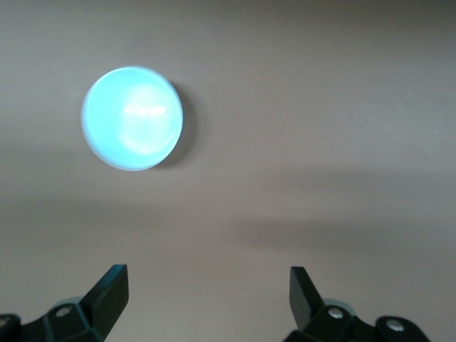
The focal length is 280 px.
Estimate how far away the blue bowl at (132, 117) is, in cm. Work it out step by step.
Physical span: about 12.8 cm
Edges: (96, 154), (168, 82)
Apparent span = sqrt((168 - 96)^2 + (154 - 82)^2) = 102 px
Distance from the camera = focal length * physical span / apparent span = 280 * 12.8 / 102 = 35.1 cm
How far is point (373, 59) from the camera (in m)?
0.34
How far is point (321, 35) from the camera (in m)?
0.34
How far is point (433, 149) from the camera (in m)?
0.36
